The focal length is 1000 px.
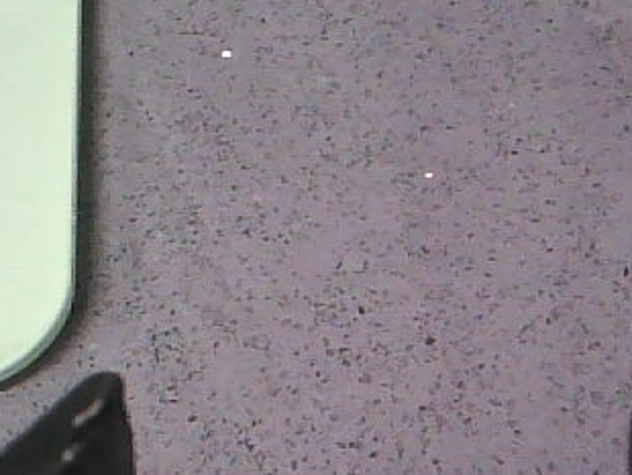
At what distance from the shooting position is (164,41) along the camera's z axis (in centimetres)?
44.5

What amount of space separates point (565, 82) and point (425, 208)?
84 mm

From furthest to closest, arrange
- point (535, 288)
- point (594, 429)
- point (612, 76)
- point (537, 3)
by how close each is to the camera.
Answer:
point (537, 3) → point (612, 76) → point (535, 288) → point (594, 429)

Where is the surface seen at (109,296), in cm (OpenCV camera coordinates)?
(-7.5, 2.1, 37.3)

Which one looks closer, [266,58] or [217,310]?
[217,310]

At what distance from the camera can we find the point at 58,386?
354mm

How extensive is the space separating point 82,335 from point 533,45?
214 mm

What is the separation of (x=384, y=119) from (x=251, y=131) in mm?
54

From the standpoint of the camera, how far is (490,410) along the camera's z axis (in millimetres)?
328

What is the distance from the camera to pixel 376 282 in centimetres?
36.0

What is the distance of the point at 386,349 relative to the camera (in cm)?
34.5

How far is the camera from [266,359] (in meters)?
0.349

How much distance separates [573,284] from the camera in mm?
349

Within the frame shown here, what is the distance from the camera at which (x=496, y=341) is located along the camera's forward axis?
0.340 meters

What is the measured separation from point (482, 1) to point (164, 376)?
0.696 feet

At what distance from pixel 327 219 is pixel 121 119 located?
0.104 meters

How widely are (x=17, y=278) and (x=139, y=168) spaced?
0.063 meters

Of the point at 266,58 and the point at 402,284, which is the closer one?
the point at 402,284

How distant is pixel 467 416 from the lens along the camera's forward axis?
32.7 cm

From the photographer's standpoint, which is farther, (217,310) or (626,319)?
(217,310)

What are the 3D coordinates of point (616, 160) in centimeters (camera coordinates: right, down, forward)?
(11.4, -2.9, 37.5)

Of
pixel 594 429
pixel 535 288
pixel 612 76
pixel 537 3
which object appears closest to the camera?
pixel 594 429

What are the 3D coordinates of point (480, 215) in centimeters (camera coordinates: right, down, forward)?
(6.1, -0.8, 37.0)
